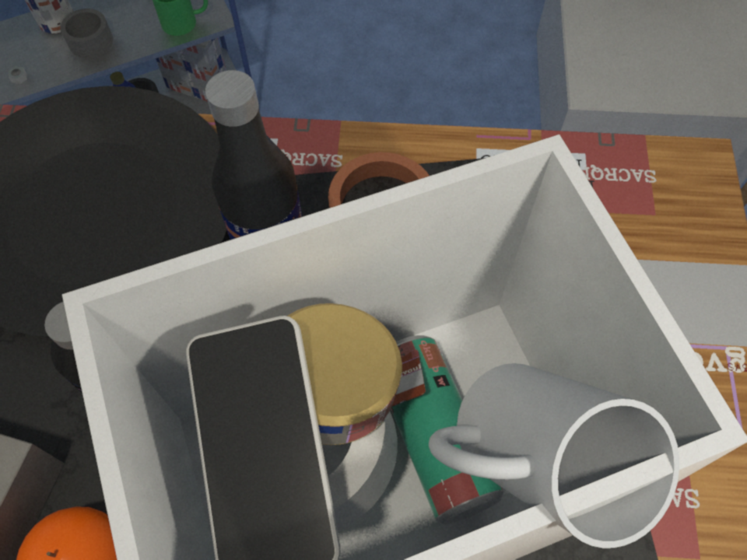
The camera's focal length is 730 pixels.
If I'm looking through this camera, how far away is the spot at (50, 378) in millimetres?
606 millimeters.
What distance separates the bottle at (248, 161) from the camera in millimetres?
Roughly 487 millimeters.
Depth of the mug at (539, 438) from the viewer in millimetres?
346 millimeters.
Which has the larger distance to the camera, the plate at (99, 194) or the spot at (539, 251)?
The plate at (99, 194) is further away.
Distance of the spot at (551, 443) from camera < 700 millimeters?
yep
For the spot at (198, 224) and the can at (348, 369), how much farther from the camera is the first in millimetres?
Depth difference is 220 millimeters.
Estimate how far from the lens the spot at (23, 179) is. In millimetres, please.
The spot at (23, 179) sits about 692 millimeters away.
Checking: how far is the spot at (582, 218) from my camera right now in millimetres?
Close to 430 millimeters.
